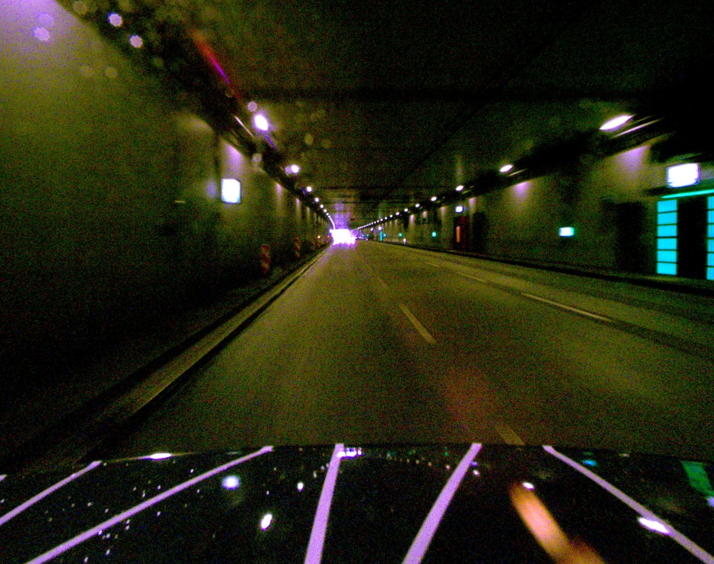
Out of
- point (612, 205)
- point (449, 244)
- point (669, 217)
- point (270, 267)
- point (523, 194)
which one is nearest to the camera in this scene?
point (669, 217)

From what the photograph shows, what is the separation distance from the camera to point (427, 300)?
10069 millimetres

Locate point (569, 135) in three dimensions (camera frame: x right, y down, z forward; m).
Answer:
(7.73, -5.36, 14.71)

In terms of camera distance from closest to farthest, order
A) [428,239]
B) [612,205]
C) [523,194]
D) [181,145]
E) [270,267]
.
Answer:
1. [181,145]
2. [612,205]
3. [270,267]
4. [523,194]
5. [428,239]

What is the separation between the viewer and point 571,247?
1688cm

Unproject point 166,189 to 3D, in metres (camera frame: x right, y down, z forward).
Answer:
(-3.54, -1.70, 7.21)

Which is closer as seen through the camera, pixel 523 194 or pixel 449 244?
pixel 523 194

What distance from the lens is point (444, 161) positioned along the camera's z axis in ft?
64.6

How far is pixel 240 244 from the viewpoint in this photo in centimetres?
1255

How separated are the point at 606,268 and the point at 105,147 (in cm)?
1507

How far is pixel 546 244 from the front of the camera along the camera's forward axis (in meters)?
18.9

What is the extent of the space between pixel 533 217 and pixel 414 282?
9680 mm

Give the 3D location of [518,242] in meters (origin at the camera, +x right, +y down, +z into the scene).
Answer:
(8.54, -2.15, 21.93)

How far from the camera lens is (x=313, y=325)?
310 inches

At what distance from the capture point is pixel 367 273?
17194 millimetres

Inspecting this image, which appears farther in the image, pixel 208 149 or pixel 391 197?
pixel 391 197

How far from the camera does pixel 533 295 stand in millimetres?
10344

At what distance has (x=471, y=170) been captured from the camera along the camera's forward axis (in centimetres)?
2280

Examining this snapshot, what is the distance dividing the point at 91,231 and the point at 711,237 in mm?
14251

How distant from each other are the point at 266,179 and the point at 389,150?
17.4 feet

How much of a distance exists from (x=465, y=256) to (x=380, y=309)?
17.4 metres

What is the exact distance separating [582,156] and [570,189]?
1509 millimetres

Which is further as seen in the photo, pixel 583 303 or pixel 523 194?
pixel 523 194
